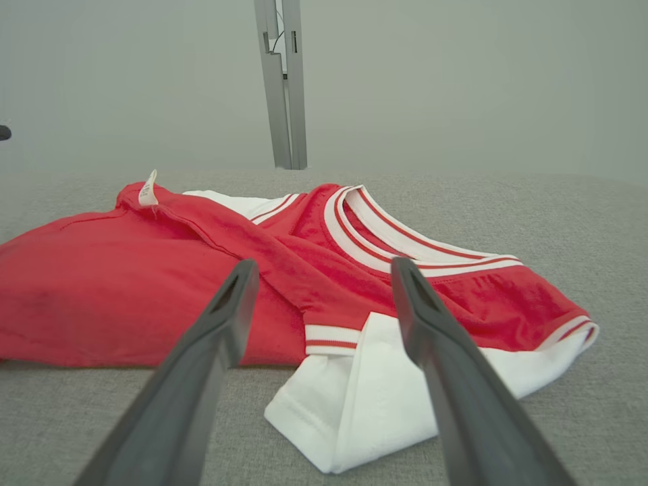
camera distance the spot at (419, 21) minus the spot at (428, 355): 480 mm
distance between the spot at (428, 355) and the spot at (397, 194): 303 mm
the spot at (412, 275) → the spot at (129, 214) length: 274 mm
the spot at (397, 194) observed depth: 367 mm
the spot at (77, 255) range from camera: 213 mm
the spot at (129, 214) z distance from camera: 286 mm
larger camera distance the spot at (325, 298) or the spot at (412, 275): the spot at (325, 298)
